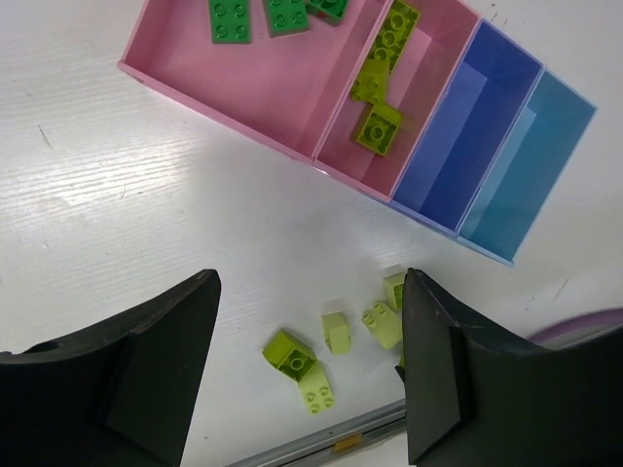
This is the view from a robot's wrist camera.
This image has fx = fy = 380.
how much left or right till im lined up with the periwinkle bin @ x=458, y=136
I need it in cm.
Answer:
For the fingers to line up with the periwinkle bin @ x=458, y=136, the hand should shift 15.6 cm right.
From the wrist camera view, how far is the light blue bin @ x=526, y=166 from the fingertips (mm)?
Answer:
The light blue bin @ x=526, y=166 sits 350 mm from the gripper's fingertips.
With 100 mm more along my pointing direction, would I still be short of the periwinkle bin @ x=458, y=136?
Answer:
Yes
